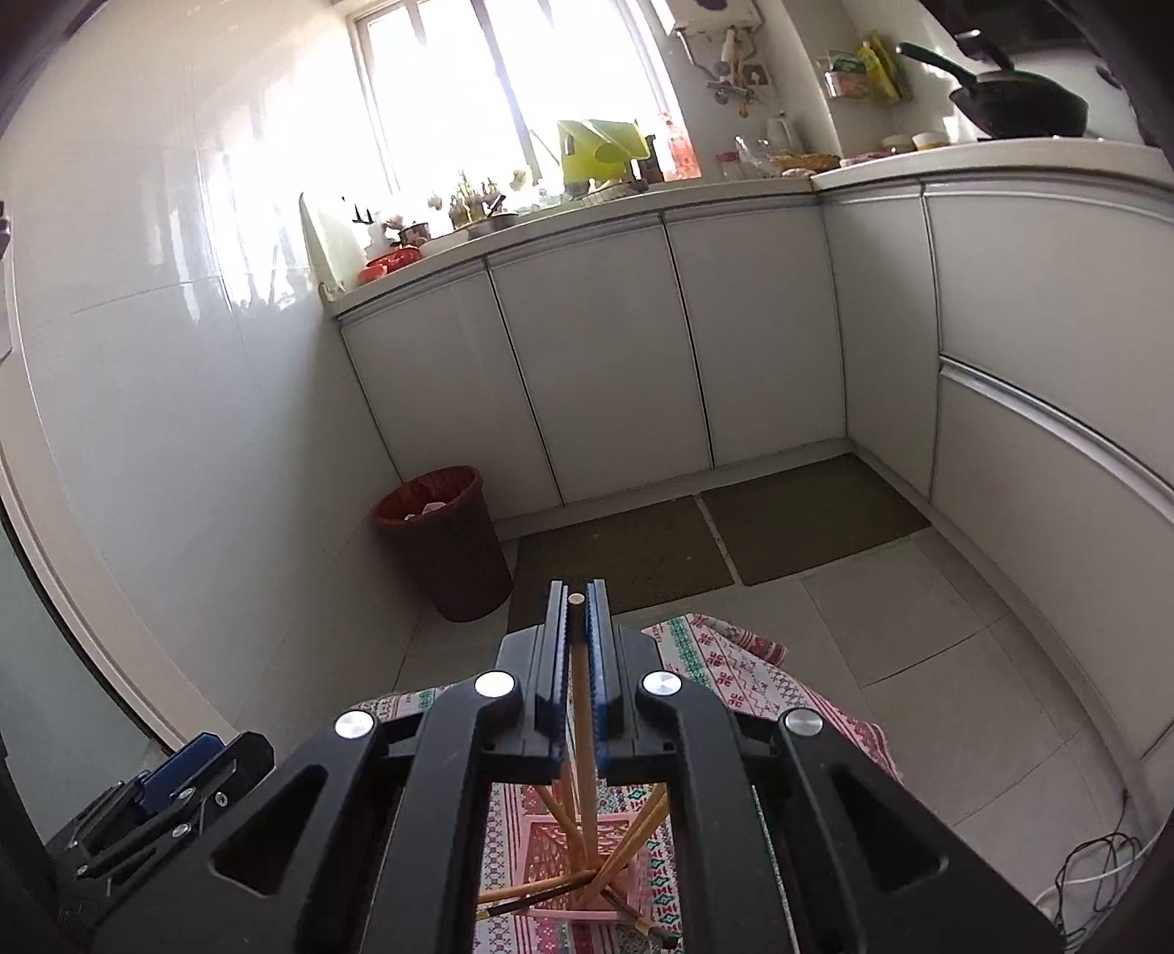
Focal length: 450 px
Along the viewing direction, how far away is the red-rimmed waste bin?
About 90.2 cm.
How long do you think the red-rimmed waste bin is?
About 36.2 cm.
